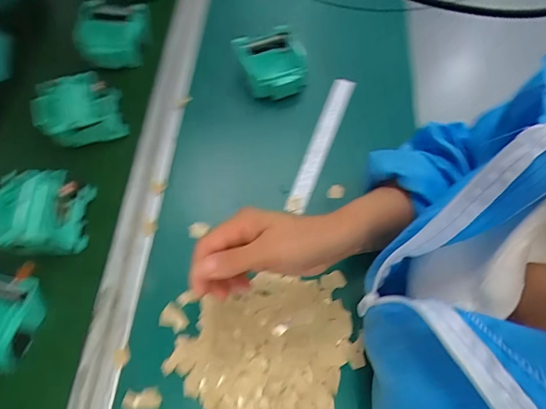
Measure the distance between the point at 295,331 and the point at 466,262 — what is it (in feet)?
0.576

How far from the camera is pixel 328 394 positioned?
0.349 meters

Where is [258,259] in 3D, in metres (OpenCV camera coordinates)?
(-0.011, 0.042, 0.296)

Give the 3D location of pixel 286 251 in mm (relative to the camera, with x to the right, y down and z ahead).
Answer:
(10, 37, 300)

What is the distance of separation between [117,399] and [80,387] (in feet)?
0.119

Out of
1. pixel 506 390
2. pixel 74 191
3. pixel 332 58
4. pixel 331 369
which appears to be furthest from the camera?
pixel 332 58

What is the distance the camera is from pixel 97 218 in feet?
1.393

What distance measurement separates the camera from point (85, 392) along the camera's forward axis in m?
0.340

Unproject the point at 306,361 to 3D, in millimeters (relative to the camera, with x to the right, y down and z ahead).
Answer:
(31, 145, 357)

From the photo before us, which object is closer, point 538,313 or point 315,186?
point 538,313

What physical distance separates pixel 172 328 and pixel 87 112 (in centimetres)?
25.8

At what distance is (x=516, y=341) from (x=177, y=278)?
0.307 metres

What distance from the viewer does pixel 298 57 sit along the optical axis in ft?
1.598

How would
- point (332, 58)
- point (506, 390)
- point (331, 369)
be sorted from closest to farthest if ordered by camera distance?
point (506, 390) < point (331, 369) < point (332, 58)

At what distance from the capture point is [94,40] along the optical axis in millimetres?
494

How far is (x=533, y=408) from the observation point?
16.5 centimetres

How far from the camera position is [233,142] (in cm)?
63.4

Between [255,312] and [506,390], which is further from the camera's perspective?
[255,312]

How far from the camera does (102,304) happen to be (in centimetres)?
37.0

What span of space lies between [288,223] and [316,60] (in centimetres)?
28.6

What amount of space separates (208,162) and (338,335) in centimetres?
36.5

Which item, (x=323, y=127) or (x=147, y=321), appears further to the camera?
(x=323, y=127)

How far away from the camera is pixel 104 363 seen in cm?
34.9
